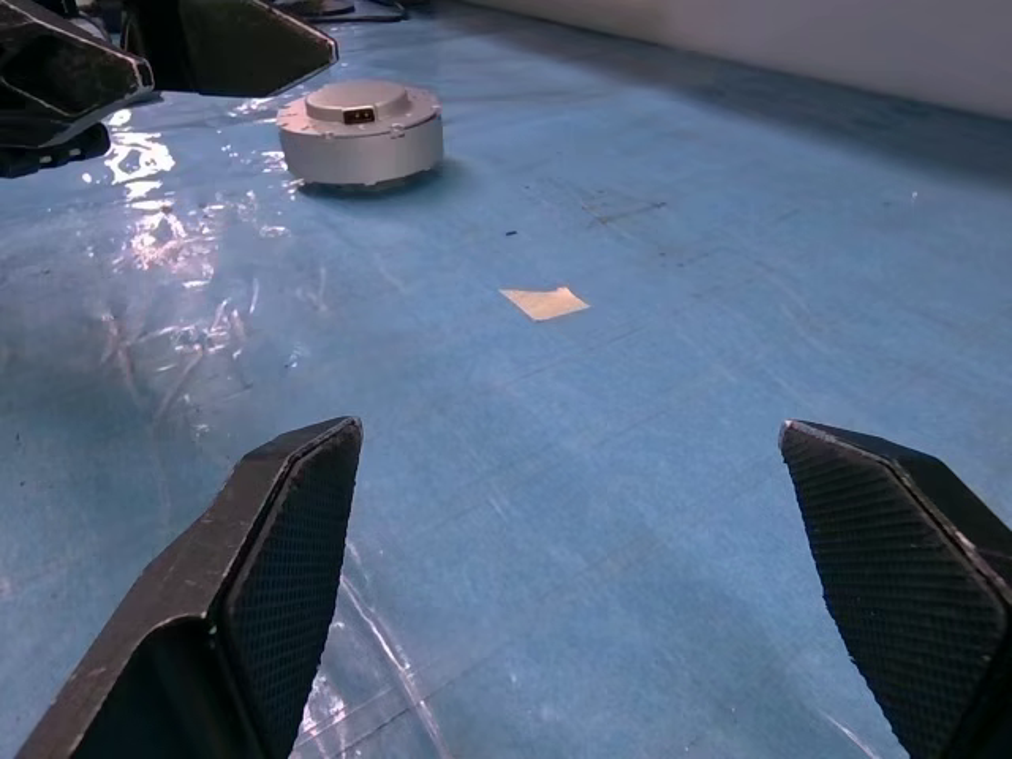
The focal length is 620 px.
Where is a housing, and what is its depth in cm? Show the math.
Location: (362, 133)
Endpoints: (279, 133), (441, 133)
Size in the image = 441 - 279 = 162 px
True size ≈ 8.6 cm
Distance = focal length * true size / size in the image = 620 * 8.6 / 162 = 32.9 cm
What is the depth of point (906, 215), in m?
0.334
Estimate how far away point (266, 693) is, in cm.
6.4
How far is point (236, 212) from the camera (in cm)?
33.1
